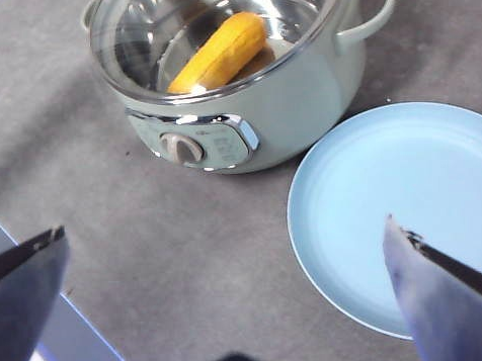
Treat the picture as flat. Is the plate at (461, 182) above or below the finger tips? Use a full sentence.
The plate at (461, 182) appears above the finger tips in the picture.

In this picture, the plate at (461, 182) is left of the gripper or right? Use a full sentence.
The plate at (461, 182) is positioned to the gripper's right.

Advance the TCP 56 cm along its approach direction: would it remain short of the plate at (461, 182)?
No.

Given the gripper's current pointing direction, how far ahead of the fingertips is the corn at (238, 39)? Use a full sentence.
Along the tool axis, the corn at (238, 39) sits beyond the tool tip by 332 mm.

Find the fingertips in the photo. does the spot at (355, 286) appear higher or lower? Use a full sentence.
The spot at (355, 286) is lower in the photo.

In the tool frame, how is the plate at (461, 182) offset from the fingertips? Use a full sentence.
Using the gripper's own axes, the move from the fingertips to the plate at (461, 182) is 192 mm right, 90 mm down and 229 mm forward.

